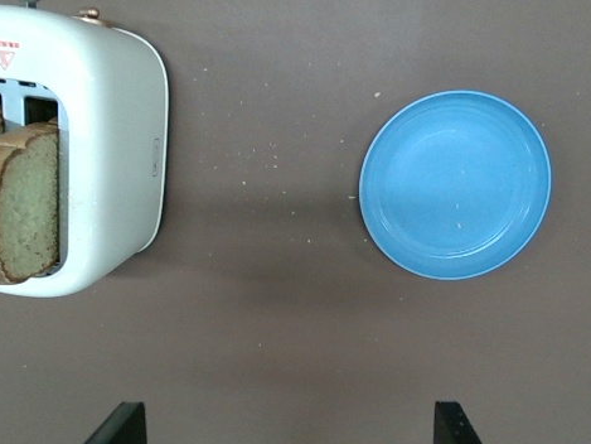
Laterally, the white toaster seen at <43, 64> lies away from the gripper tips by 19 centimetres left.
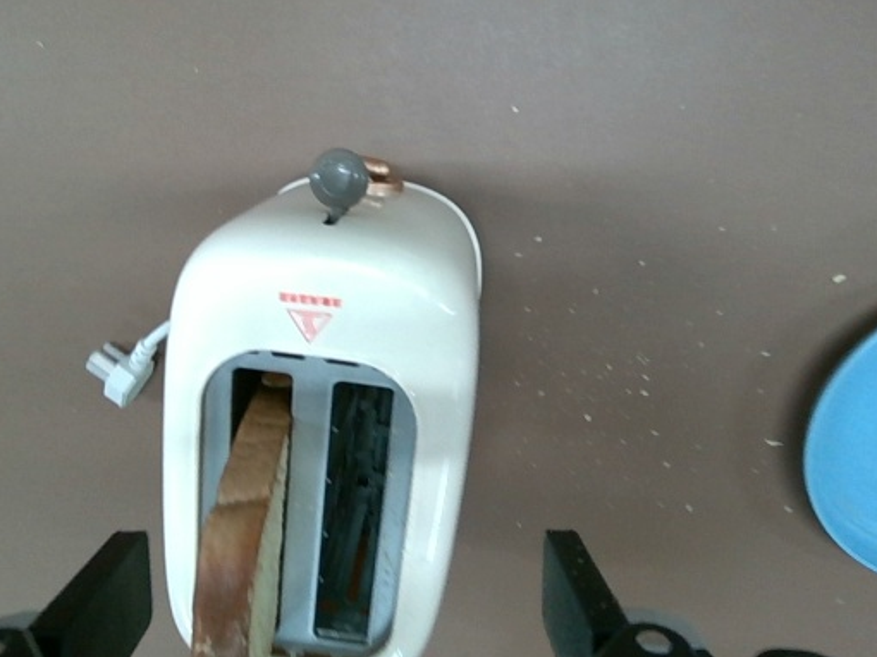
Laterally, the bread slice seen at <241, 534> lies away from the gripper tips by 4 centimetres left.
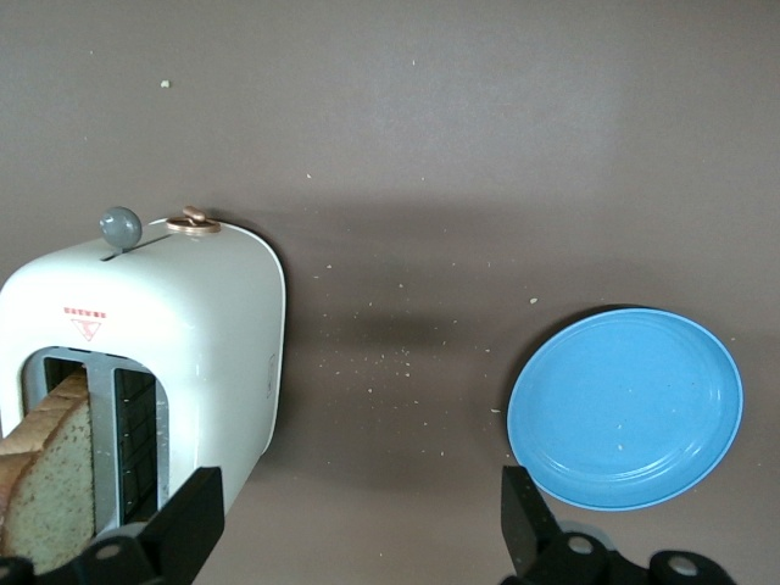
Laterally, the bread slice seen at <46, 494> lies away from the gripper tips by 18 centimetres left.
